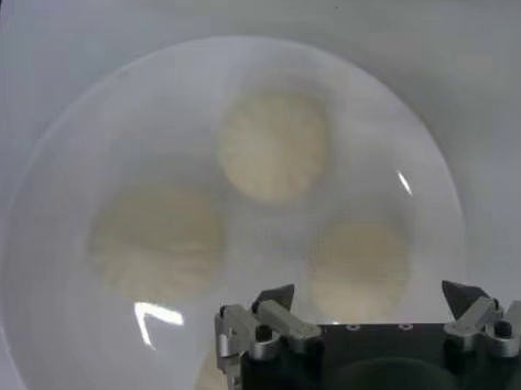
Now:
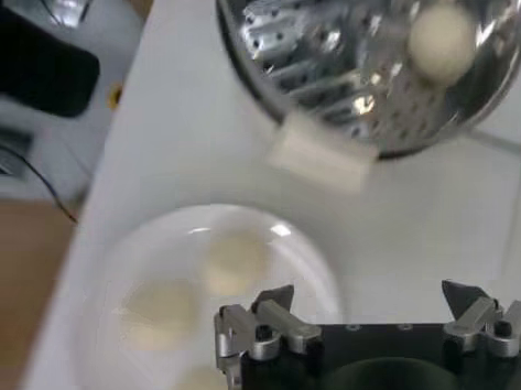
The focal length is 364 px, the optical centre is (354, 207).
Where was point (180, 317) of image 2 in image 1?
[199, 249]
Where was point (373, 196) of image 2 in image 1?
[480, 33]
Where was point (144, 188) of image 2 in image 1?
[102, 30]
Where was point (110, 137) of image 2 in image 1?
out of view
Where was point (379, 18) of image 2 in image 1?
out of view
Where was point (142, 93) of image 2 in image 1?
out of view
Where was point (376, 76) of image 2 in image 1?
out of view
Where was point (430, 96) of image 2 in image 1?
out of view
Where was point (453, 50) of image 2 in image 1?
out of view
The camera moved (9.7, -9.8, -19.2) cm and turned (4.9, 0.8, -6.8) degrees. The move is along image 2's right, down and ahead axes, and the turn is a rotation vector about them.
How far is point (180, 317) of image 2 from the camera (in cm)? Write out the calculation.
Same point in image 1: (199, 249)
Lens distortion: small
With the camera's turn undone = (199, 249) rotated by (-4.9, -0.8, 6.8) degrees = (185, 262)
Disparity in y = 262 − 317 = -55 px
Pixels from centre = 262 − 207 = 55 px
Depth = (focal length × move down − pixels from centre × move ahead) ÷ disparity = (364 × (-9.8) − 55 × (-19.2)) ÷ (-55) = (-3567.2 − (-1056)) ÷ (-55) = -2511.2 ÷ (-55) = 45.7 cm
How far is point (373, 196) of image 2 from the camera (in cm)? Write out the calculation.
Same point in image 1: (480, 33)
Lens distortion: small
With the camera's turn undone = (480, 33) rotated by (-4.9, -0.8, 6.8) degrees = (487, 85)
Disparity in x = 487 − 373 = 114 px
Pixels from centre = 487 − 354 = 133 px
Depth = (focal length × move right − pixels from centre × move ahead) ÷ disparity = (364 × 9.7 − 133 × (-19.2)) ÷ 114 = (3530.8 − (-2553.6)) ÷ 114 = 6084.4 ÷ 114 = 53.4 cm
